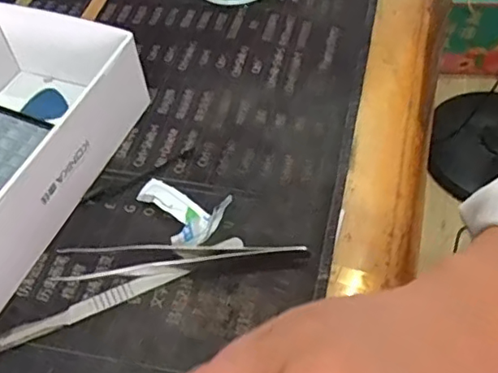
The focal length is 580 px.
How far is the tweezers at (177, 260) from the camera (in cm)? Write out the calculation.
Edge pixels: (55, 279), (308, 250)
Actual size across the line of sight ≈ 13.3 cm
Size in pixels = √((308 - 55)² + (279 - 250)²) = 255 px
Depth = focal length × actual size / size in pixels = 580 × 13.3 / 255 = 30.3 cm
